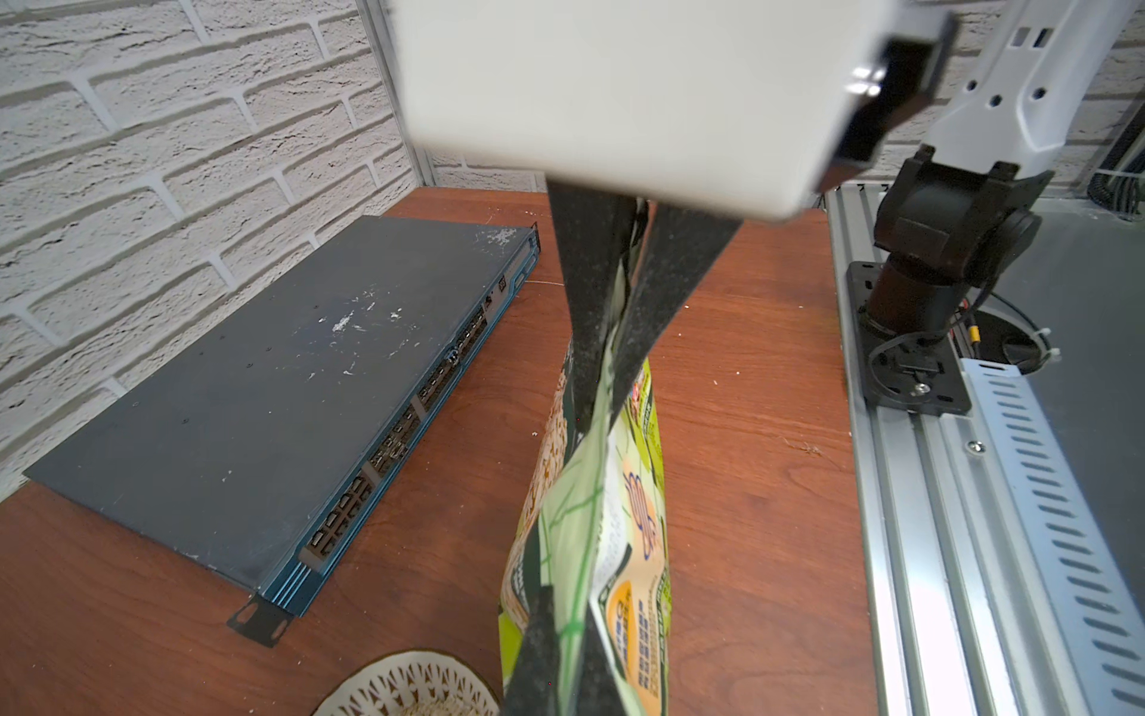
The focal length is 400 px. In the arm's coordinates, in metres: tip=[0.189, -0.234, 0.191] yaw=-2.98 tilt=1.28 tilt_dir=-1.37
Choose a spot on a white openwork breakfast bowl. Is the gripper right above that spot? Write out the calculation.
White openwork breakfast bowl: at (396, 682)
Going straight down, the gripper lands at: (564, 596)
Gap right in the image ≈ -0.107 m
Gap up in the image ≈ 0.013 m (as if seen from straight overhead; perspective puts the point's pixel below the landing spot)
Image right, in the arm's axes = (cos(yaw), sin(yaw)) = (cos(-2.98), sin(-2.98)) = (-0.987, -0.161)
Image up, in the arm's axes = (-sin(yaw), cos(yaw)) = (0.161, -0.987)
Move = gap right × image right + gap up × image up = -0.107 × (-0.987, -0.161) + 0.013 × (0.161, -0.987) = (0.108, 0.004) m
New position = tip + move = (0.189, -0.234) + (0.108, 0.004) = (0.297, -0.230) m
Length of the move = √(0.108² + 0.004²) = 0.108 m
Lined up (within 0.02 m)? 0.108 ≥ 0.02, so no
